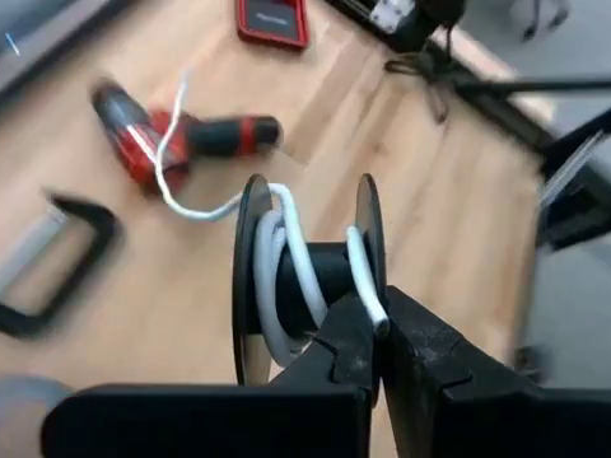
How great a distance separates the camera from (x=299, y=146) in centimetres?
60.6

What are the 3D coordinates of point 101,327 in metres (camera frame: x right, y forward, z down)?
(-0.211, 0.440, 0.103)

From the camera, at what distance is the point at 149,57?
1.876ft

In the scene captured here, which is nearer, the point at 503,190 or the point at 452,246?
the point at 452,246

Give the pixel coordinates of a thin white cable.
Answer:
[270, 248]

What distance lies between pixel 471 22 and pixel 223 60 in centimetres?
203.2

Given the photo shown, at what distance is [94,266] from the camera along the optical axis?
1.475 ft

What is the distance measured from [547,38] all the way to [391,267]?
2532mm

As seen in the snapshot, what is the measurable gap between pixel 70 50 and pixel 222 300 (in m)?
0.370

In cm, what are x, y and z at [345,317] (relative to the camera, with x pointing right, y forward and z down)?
(0.8, 8.3, 1.8)

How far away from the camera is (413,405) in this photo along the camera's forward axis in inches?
2.82

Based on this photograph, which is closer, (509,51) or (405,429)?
(405,429)

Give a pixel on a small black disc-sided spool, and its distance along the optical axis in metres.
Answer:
(246, 272), 0.119 metres

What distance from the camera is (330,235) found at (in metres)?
0.571

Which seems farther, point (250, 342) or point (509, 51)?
point (509, 51)

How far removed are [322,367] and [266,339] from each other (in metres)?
0.058

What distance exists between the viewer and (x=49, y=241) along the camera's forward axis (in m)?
0.449

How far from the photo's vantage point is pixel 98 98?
492 millimetres

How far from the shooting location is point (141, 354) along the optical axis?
444 millimetres
